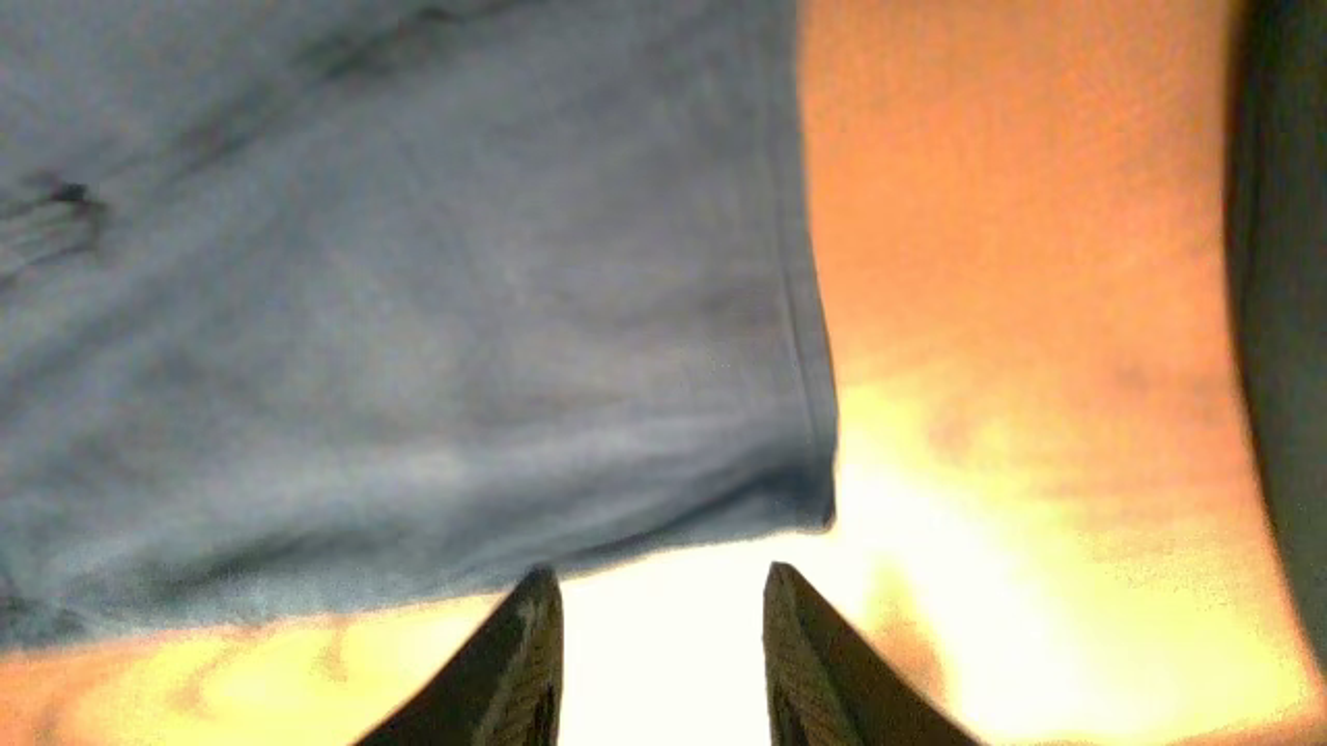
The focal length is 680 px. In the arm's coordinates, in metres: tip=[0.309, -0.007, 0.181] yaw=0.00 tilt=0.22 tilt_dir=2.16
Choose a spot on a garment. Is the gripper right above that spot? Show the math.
Garment: pixel (417, 353)
Where the gripper would land: (717, 341)
Offset right in the image ~ -0.133 m
Offset up in the image ~ -0.010 m
Image right, in the arm's axes = (cos(yaw), sin(yaw)) = (cos(0.00), sin(0.00)) = (1.000, 0.000)
Image up, in the arm's axes = (-sin(yaw), cos(yaw)) = (0.000, 1.000)
Move = offset right * image right + offset up * image up = -0.133 * (1.000, 0.000) + (-0.010) * (0.000, 1.000) = (-0.133, -0.010) m
New position = tip + move = (0.309, -0.007) + (-0.133, -0.010) = (0.176, -0.017) m
Length of the move = sqrt((-0.133)**2 + (-0.010)**2) = 0.133 m
Lined up (within 0.02 m)? 0.133 >= 0.02, so no
